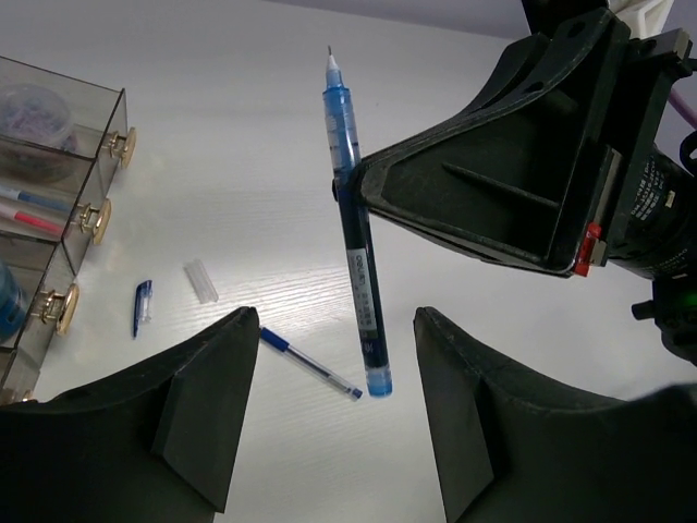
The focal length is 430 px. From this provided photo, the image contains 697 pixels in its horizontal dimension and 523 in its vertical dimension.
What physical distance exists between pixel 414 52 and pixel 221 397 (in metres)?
0.706

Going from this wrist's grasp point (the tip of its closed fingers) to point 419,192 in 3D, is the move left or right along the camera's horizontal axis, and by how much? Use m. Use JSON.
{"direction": "right", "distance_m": 0.030}

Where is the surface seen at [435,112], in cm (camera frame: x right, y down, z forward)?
(12.6, -23.4, 64.0)

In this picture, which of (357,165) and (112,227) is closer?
(357,165)

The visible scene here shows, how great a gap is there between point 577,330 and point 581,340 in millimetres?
13

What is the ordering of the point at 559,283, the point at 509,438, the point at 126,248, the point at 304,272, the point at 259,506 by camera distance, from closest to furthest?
the point at 509,438, the point at 259,506, the point at 126,248, the point at 304,272, the point at 559,283

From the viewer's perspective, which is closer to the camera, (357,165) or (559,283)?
(357,165)

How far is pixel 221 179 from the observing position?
449mm

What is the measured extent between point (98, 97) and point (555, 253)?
393mm

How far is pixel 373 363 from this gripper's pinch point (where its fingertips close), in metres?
0.024

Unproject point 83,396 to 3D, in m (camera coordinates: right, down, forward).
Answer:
(-0.046, 0.022, 0.072)

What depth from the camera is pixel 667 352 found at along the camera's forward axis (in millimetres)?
614

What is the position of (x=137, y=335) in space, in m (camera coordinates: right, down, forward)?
(-0.179, 0.056, 0.355)

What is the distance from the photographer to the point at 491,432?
6.8 cm

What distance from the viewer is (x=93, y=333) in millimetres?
342

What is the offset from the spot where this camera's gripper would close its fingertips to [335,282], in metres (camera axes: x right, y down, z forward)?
(-0.011, 0.000, 0.300)

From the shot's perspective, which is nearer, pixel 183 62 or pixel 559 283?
pixel 183 62

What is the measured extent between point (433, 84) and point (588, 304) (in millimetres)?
404

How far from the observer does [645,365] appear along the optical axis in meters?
0.584

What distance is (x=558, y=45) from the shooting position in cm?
16.8

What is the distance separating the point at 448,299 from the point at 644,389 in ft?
1.022

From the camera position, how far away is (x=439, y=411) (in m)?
0.108

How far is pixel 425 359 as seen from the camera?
0.126m

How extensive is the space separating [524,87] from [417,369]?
33.0 cm

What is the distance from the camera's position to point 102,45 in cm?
46.3

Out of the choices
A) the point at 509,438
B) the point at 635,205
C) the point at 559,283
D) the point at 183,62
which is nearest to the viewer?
the point at 509,438

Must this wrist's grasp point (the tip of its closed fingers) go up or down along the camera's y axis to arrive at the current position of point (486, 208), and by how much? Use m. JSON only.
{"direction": "up", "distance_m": 0.039}
